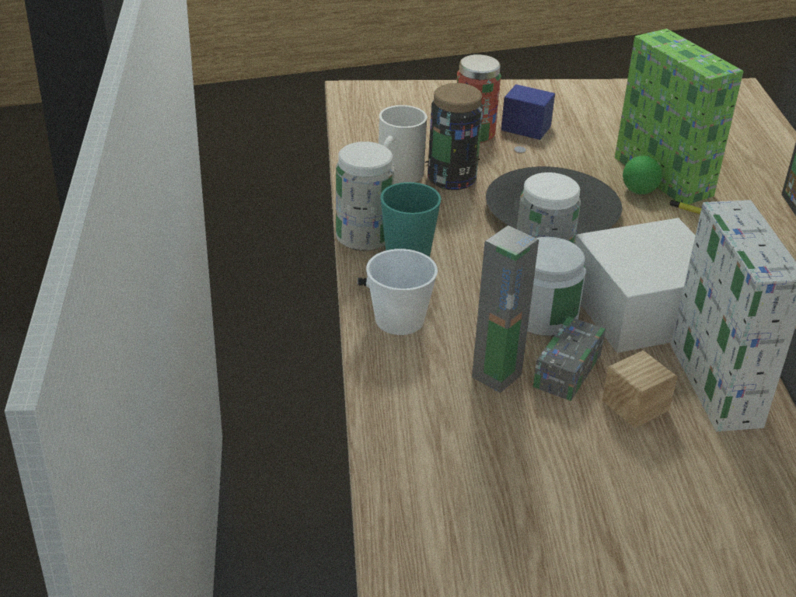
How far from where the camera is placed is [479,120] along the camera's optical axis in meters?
1.615

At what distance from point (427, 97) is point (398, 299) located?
0.661m

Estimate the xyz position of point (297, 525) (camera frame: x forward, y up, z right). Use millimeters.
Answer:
(2259, -453, -201)

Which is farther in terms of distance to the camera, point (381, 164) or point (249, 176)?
point (249, 176)

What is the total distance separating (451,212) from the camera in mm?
1622

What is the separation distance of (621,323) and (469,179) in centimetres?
40.7

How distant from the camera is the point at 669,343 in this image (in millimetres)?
1396

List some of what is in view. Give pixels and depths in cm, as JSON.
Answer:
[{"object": "box", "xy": [735, 314], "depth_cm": 120.1}]

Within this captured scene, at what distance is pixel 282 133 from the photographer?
3555 mm

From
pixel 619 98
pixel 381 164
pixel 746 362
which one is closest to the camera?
pixel 746 362

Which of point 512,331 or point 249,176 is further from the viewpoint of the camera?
point 249,176

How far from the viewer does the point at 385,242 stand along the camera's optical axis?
148.1 centimetres

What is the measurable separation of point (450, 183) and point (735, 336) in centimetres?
57.4

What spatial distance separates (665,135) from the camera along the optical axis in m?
1.645

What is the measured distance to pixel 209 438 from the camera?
211.6 cm

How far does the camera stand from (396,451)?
1.229 metres

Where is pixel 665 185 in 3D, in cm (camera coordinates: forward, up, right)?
(167.6, 16.8, 39.8)

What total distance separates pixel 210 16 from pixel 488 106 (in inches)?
85.31
